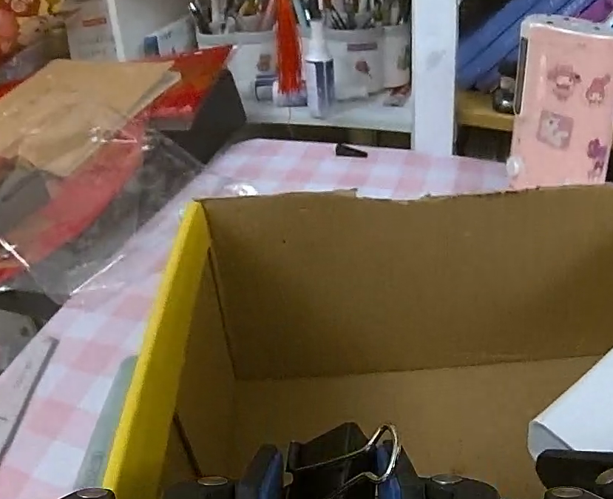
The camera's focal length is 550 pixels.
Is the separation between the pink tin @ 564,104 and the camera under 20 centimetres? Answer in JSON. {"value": false}
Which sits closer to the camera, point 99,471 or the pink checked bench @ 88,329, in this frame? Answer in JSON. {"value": "point 99,471"}
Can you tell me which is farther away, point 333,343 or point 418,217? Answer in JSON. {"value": "point 333,343"}
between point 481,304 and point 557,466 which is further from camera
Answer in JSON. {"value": "point 481,304"}
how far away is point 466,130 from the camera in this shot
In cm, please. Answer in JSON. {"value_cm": 56.4}
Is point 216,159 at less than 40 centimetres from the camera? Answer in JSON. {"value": false}
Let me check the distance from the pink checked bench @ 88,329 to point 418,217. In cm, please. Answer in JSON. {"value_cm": 23.8}
